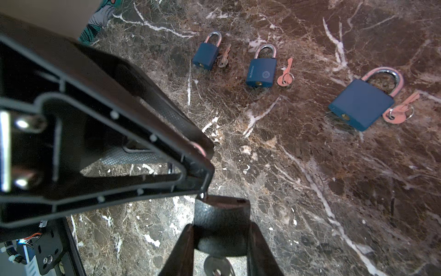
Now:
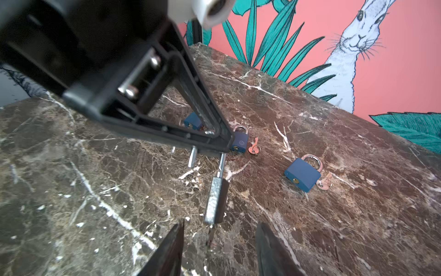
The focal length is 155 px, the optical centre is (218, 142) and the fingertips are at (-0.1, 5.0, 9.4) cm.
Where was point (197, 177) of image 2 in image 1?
[216, 130]
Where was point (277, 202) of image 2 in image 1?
[313, 149]
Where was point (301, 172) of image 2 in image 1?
[355, 104]
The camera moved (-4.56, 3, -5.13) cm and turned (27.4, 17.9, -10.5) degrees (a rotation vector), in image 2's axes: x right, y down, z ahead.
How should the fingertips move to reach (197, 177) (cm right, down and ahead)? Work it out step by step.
Match in image 1: (216, 130)
Lens distortion: small
Corrected for the turn = (216, 130) rotated by (-27.4, -17.9, 10.5) degrees = (158, 204)
Parallax in x = 158 - 197 = -39 px
Pixels from centre = 158 - 218 = -60 px
Depth = (focal length * move right - pixels from centre * move ahead) / parallax = (155 * (-4.56) - (-60) * (-5.13)) / (-39) = (-706.8 - 307.8) / (-39) = -1014.6 / (-39) = 26.0 cm
Right of the camera ≈ -3.6 cm
Down from the camera ≈ 5.5 cm
Offset = (right, down, depth) - fingertips = (-3.6, 5.5, 26.0) - (-0.1, 5.0, 9.4) = (-3.5, 0.5, 16.6) cm
If I closed now, would that point be between the fingertips? no
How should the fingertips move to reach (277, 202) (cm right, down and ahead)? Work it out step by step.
Match in image 1: (313, 149)
Lens distortion: small, but non-square pixels can throw off triangulation
Estimated depth ≈ 23.9 cm
Right of the camera ≈ 9.0 cm
Down from the camera ≈ 8.6 cm
Offset = (right, down, depth) - fingertips = (9.0, 8.6, 23.9) - (-0.1, 5.0, 9.4) = (9.1, 3.6, 14.5) cm
If I closed now, would that point be between the fingertips? no
